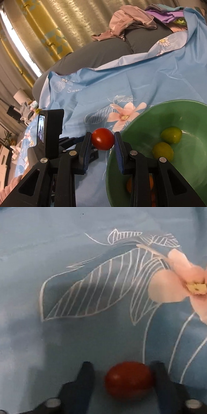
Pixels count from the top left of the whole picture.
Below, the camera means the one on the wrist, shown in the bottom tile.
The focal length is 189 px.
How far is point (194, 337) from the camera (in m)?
0.112
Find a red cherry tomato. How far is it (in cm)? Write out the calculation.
Position in the image: (128, 381)
Endpoints: (105, 388), (150, 371)
Size in pixels = √((150 − 105)² + (388 − 371)²) = 48 px
Real size ≈ 2.9 cm
Distance = focal length × real size ÷ size in pixels = 189 × 2.9 ÷ 48 = 11.4 cm
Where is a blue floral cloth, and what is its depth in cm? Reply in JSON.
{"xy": [10, 292], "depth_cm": 12.3}
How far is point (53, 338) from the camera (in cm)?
12.3
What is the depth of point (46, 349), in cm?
12.1
